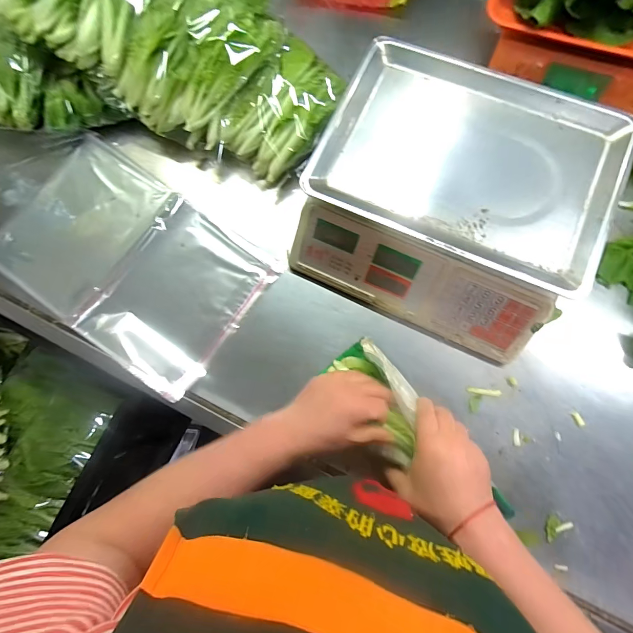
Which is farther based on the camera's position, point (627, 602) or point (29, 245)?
point (29, 245)

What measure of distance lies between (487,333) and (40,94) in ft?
2.406

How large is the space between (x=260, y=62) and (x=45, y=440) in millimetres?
653

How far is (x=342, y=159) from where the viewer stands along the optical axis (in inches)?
16.57

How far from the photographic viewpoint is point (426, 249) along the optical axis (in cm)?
40.9

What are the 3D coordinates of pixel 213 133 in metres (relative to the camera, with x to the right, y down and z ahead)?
(-0.146, -0.261, 0.504)

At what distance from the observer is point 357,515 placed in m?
0.245

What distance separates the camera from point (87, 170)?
0.567 metres

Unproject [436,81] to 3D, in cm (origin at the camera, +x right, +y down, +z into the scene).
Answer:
(15.4, -29.8, 43.8)

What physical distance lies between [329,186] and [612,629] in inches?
23.73

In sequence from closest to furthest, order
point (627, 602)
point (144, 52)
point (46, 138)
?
1. point (627, 602)
2. point (144, 52)
3. point (46, 138)

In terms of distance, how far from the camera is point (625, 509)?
16.21 inches

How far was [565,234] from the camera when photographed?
384mm

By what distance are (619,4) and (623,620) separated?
0.713 m

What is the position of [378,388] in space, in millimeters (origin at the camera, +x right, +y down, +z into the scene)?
(72, 83, 388)

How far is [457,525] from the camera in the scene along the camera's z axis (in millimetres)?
319

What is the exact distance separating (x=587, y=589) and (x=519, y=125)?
0.564 meters

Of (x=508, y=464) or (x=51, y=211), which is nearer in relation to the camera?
(x=508, y=464)

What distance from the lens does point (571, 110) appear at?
1.345 feet

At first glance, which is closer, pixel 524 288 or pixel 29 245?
pixel 524 288

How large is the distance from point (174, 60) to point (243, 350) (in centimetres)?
39.5

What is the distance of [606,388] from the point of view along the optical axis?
17.32 inches

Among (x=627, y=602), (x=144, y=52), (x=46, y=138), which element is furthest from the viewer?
(x=46, y=138)
